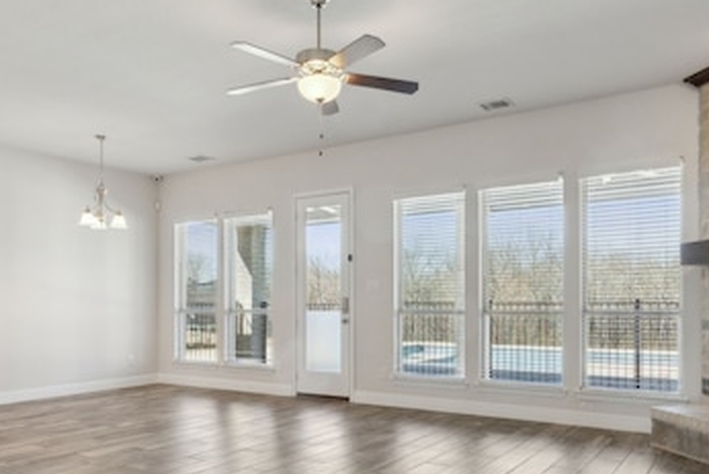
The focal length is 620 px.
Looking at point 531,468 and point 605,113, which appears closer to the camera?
point 531,468

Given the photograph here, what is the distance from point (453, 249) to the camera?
635 cm

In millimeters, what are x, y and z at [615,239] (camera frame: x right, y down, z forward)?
(2311, 29, 5387)

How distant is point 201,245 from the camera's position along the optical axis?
8.62 metres

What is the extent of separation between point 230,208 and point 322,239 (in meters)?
1.56

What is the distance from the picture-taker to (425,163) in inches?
260

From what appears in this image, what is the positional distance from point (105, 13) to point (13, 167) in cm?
416

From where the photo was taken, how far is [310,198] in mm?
7498

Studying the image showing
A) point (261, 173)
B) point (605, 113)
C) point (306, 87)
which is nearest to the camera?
point (306, 87)

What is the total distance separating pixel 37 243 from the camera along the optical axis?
24.9ft

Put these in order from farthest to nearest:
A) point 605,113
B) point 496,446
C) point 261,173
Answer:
point 261,173
point 605,113
point 496,446

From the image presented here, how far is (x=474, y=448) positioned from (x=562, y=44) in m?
2.99

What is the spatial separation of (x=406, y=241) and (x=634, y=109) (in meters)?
2.56

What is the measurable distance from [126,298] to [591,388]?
20.0ft

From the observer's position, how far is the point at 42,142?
7208 mm

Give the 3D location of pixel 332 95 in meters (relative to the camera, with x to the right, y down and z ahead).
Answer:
(-0.12, -0.80, 3.71)

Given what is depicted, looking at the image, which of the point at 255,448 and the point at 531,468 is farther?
the point at 255,448

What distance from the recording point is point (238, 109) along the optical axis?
5.94m

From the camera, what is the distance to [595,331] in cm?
539

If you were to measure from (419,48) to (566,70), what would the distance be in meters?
1.25

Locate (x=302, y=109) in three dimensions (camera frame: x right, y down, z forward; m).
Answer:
(-0.47, -1.16, 5.96)

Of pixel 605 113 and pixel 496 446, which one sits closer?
pixel 496 446

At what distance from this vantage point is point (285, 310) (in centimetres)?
758
